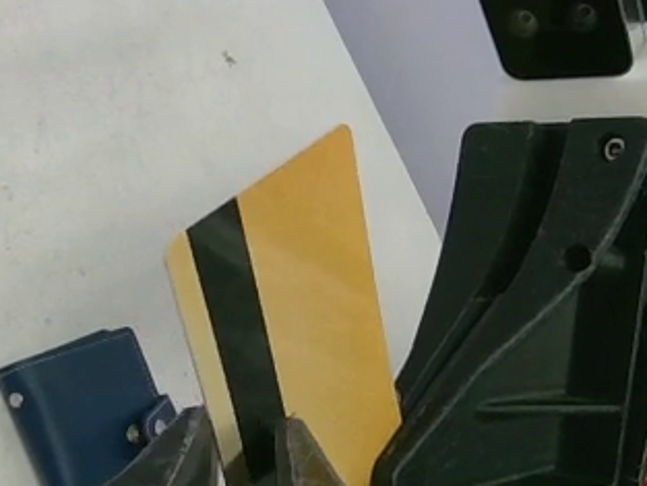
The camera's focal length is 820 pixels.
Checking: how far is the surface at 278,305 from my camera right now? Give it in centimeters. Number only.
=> 14.4
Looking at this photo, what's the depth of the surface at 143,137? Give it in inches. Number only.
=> 19.5
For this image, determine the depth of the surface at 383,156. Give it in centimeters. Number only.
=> 73.0
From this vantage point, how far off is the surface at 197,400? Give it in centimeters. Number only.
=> 44.7
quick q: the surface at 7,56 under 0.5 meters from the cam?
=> Yep
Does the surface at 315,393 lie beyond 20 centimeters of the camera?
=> Nope
